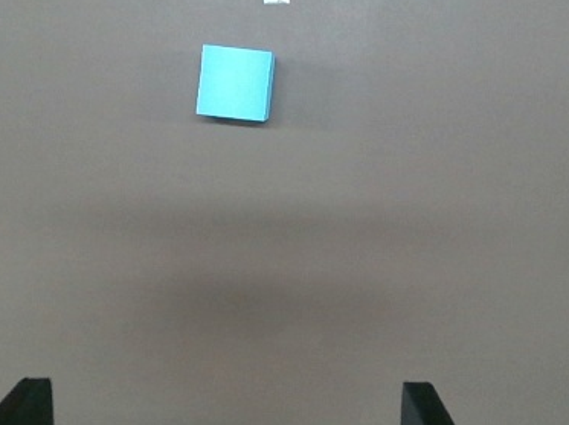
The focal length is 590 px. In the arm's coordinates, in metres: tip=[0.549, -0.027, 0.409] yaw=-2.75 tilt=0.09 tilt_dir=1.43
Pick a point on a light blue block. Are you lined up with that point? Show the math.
Light blue block: pixel (237, 75)
Spot straight below the gripper: (276, 160)
Gap right in the image ≈ -0.033 m
Gap up in the image ≈ 0.084 m
Image right, in the arm's axes = (cos(yaw), sin(yaw)) = (cos(-2.75), sin(-2.75)) = (-0.924, -0.382)
Image up, in the arm's axes = (-sin(yaw), cos(yaw)) = (0.382, -0.924)
Move = gap right × image right + gap up × image up = -0.033 × (-0.924, -0.382) + 0.084 × (0.382, -0.924) = (0.063, -0.065) m
Goal = tip + move = (0.549, -0.027) + (0.063, -0.065) = (0.612, -0.092) m
Length of the move = √(0.063² + (-0.065)²) = 0.091 m
Lined up (within 0.02 m)? 0.091 ≥ 0.02, so no
